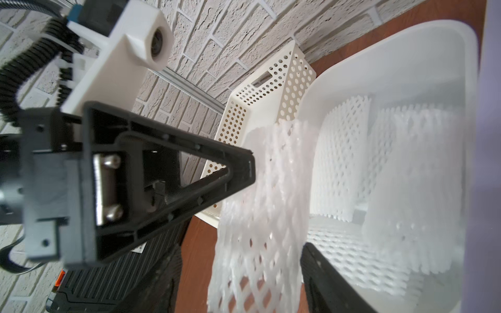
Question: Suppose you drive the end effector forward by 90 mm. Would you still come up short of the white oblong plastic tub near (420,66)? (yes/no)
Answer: Yes.

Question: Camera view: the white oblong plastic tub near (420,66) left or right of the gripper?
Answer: right

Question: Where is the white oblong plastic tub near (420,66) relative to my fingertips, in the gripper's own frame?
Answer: Right by 183 mm, then up by 82 mm, then forward by 139 mm.

